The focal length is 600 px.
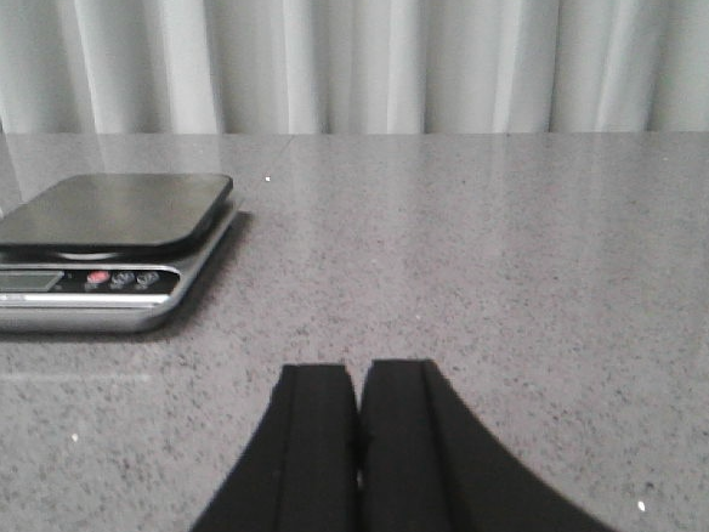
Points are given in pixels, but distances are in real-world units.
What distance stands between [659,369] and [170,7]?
680 mm

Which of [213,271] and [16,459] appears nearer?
[16,459]

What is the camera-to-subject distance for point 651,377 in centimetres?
29.1

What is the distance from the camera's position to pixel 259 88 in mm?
778

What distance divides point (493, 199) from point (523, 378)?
26.6 centimetres

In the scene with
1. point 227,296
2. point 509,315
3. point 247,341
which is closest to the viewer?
point 247,341

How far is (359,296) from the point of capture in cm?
36.8

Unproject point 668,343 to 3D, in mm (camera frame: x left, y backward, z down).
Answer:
(-163, -317, 40)

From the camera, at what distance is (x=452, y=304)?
35.8cm

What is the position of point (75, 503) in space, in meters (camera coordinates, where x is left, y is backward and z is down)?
(0.104, -0.226, 0.088)

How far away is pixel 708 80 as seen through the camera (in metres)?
0.739

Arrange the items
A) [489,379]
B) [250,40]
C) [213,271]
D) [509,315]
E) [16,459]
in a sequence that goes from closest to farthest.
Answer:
[16,459], [489,379], [509,315], [213,271], [250,40]

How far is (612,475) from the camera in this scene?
23.6 cm

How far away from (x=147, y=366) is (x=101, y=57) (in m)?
0.593

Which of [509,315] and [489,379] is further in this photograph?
[509,315]

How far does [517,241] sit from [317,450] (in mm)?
383

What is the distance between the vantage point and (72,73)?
781 millimetres

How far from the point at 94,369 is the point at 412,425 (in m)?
0.255

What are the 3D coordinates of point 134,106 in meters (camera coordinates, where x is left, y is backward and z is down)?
(0.296, -0.796, -0.214)

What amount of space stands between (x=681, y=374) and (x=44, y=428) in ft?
0.963

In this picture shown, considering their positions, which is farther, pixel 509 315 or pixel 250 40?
pixel 250 40

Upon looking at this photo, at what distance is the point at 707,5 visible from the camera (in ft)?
2.302

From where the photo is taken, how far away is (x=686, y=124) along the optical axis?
2.505 ft
